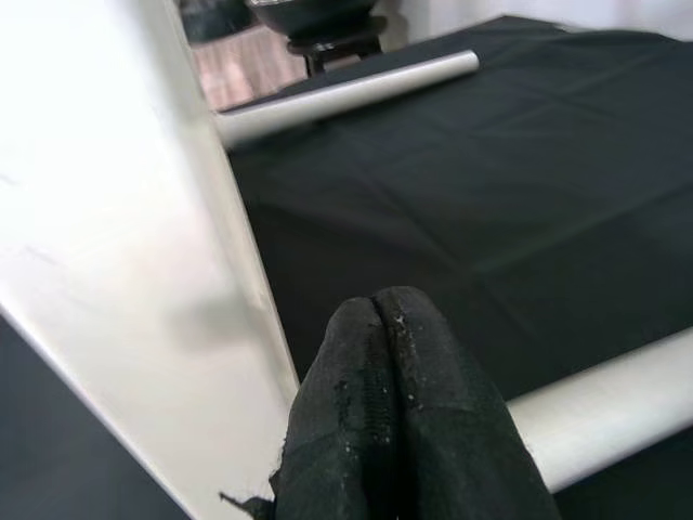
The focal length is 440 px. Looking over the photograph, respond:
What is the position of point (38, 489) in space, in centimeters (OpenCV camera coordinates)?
(-18.6, 13.6, 26.3)

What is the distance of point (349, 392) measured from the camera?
6.4 cm

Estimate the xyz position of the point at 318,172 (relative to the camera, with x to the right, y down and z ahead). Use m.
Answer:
(-0.038, -0.096, 0.496)

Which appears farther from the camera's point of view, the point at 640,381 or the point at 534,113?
the point at 534,113

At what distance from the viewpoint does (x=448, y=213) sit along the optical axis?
39.1 cm

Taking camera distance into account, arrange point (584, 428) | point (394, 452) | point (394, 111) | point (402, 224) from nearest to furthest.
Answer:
point (394, 452), point (584, 428), point (402, 224), point (394, 111)

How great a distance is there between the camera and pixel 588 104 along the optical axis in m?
0.498

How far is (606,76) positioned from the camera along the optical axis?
54.5 centimetres

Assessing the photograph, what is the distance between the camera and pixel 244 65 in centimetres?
133.7

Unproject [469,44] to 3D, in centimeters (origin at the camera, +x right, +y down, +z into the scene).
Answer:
(19.2, -35.4, 73.7)

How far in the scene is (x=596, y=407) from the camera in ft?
0.748

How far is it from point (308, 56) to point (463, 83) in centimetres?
63.4

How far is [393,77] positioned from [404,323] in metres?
0.589

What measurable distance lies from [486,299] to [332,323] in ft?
0.805

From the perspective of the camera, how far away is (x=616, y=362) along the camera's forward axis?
0.249 m

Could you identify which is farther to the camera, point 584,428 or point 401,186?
point 401,186

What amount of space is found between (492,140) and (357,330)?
452 millimetres

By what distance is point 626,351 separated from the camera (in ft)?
0.830

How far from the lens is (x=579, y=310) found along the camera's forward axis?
0.931 feet

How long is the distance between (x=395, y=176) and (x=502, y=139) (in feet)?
0.409

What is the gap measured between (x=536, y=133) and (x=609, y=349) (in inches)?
11.27

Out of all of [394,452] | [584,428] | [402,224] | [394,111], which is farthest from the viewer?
[394,111]
